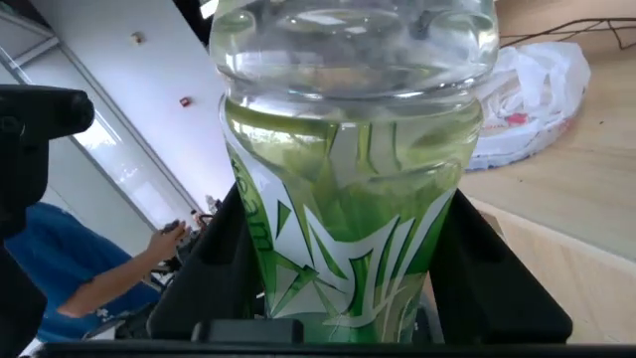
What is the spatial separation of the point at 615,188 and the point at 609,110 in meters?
0.161

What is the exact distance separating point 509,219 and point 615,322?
13.9 cm

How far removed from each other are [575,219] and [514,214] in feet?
0.199

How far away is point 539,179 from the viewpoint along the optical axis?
1.337 feet

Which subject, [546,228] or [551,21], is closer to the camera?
[546,228]

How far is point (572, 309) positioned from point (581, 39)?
526mm

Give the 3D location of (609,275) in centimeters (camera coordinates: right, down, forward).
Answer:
(26.5, 8.8, 29.2)

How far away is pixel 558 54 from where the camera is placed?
48.4 cm

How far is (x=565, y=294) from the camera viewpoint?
0.397 m

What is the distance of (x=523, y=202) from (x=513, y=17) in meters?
0.679

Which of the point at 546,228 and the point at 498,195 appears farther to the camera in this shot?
the point at 498,195

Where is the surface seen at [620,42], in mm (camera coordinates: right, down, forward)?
(513, -230, 547)

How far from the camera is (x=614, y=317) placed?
1.096ft

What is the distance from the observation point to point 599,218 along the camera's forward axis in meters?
0.320

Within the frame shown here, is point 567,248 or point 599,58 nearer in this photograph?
point 567,248

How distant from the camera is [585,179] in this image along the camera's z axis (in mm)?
366

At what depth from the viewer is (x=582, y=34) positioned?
0.641 metres

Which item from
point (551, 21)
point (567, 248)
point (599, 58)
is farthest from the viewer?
point (551, 21)

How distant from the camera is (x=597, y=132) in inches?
16.26

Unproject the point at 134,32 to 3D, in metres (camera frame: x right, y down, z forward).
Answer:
(-1.637, -1.321, 2.922)

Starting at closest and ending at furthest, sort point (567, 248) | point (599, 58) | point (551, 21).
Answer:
1. point (567, 248)
2. point (599, 58)
3. point (551, 21)

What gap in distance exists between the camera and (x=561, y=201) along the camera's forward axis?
0.362m

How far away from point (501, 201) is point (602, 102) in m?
0.215
